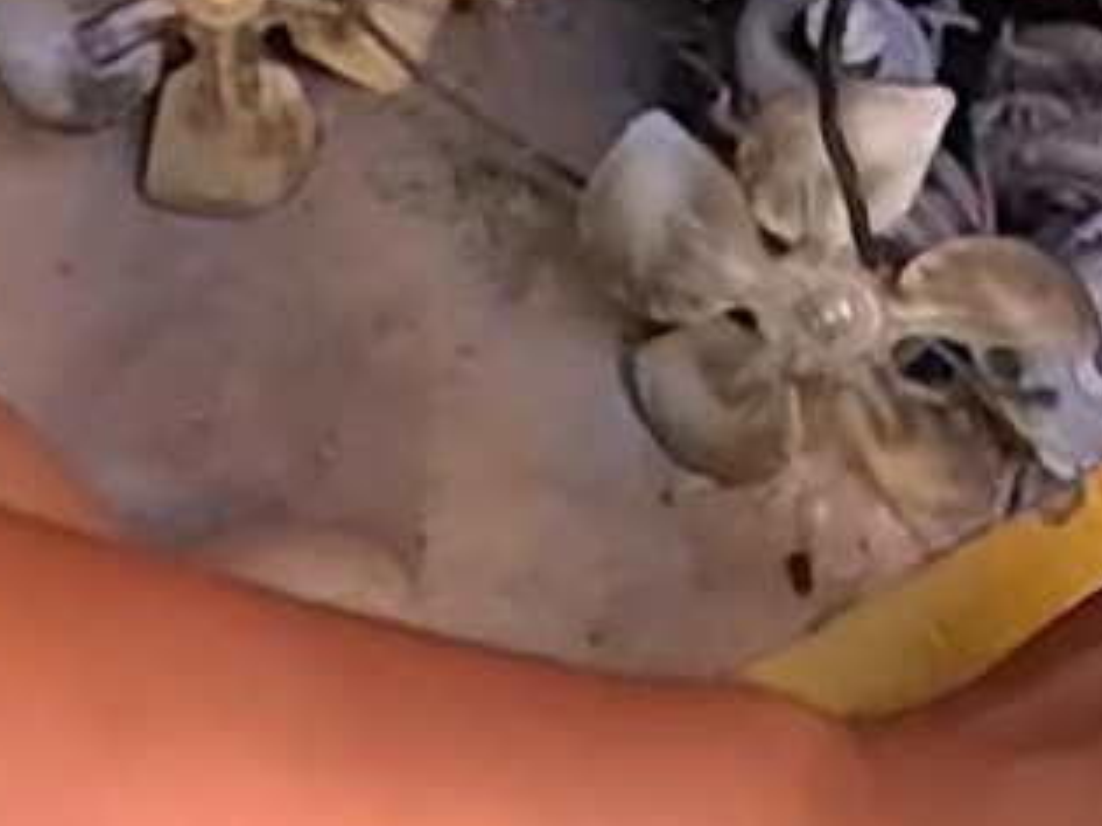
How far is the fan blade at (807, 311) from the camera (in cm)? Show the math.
Opposite edges: (609, 291), (1089, 295)
True span ≈ 17.4 cm
Apparent span = √((1089 - 609)² + (295 - 291)²) = 480 px
Focal length ≈ 2200 px
Depth = focal length · true span / apparent span = 2200 · 17.4 / 480 = 79.8 cm
